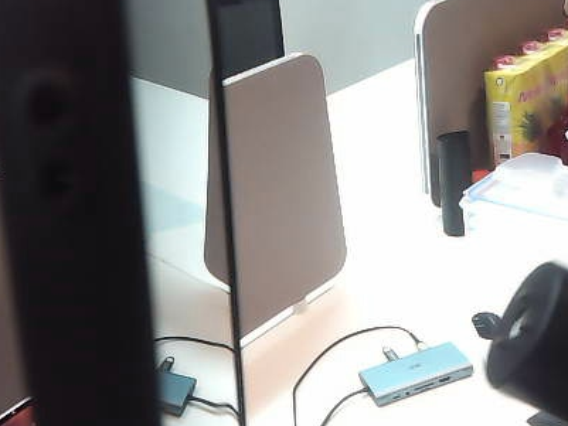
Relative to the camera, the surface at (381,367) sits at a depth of 75.6 cm.
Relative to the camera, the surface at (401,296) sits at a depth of 90.9 cm.
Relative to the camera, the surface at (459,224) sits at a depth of 102.6 cm.
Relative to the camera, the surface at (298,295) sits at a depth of 89.5 cm.
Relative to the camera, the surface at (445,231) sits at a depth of 104.9 cm.
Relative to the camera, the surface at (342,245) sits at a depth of 93.4 cm.
